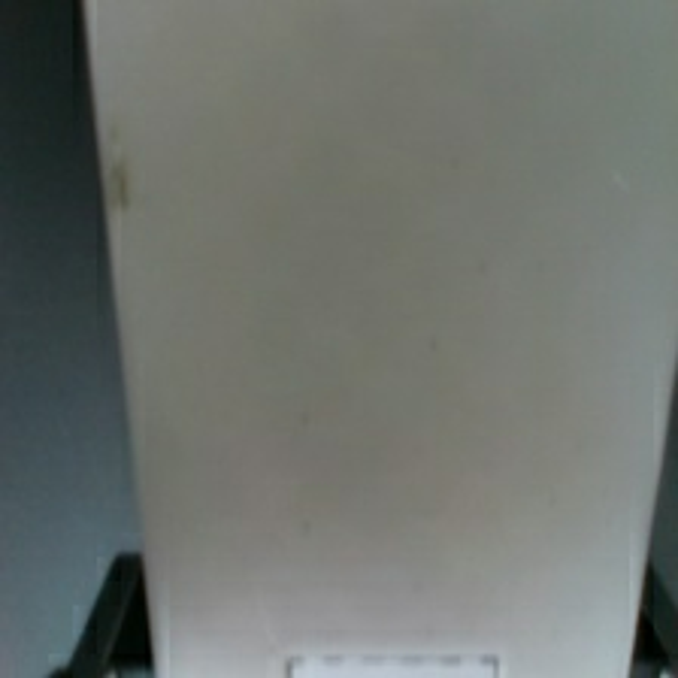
### Depth of the spot at pixel column 101, row 540 from the viewer?
Options: 9 cm | 21 cm | 14 cm
9 cm

### How far does the spot at pixel column 116, row 373 lie from the point of view of this shot?
Options: 8 cm | 16 cm
8 cm

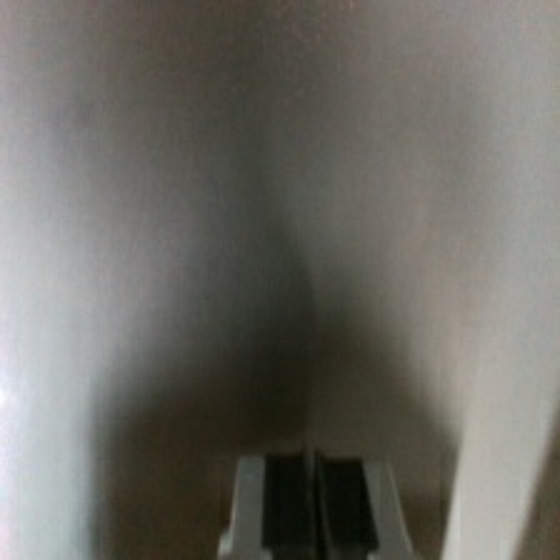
### Depth of the spot at pixel column 61, row 208 from the viewer?
Options: 4 cm | 8 cm
8 cm

### How far does the spot at pixel column 206, row 463 lie from the point of view of this shot?
Options: 5 cm | 10 cm
10 cm

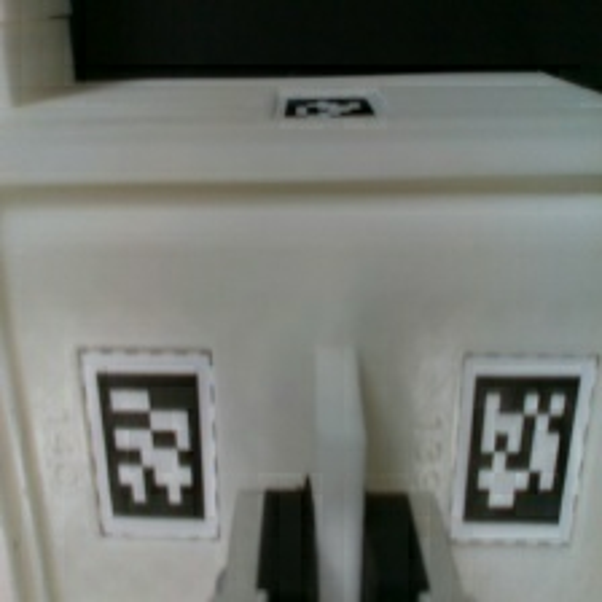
### Depth of the spot at pixel column 401, row 235 from the viewer?
Options: 3 cm | 7 cm | 2 cm
7 cm

### How far does the spot at pixel column 210, row 380 lie from the point of view of this shot?
Options: 35 cm | 12 cm | 21 cm | 7 cm
7 cm

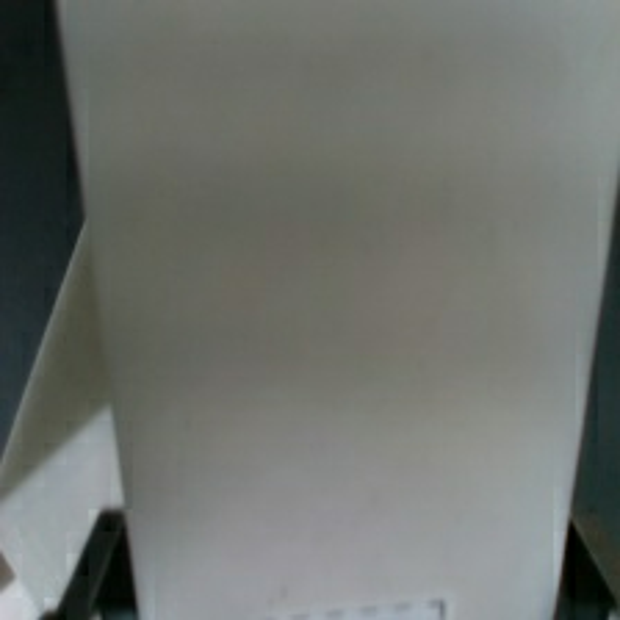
### Depth of the spot at pixel column 65, row 109 from the viewer?
Options: 19 cm | 11 cm
19 cm

### How far does the spot at pixel column 59, row 34 lie from the point of view of this shot?
Options: 6 cm | 18 cm | 10 cm | 33 cm
18 cm

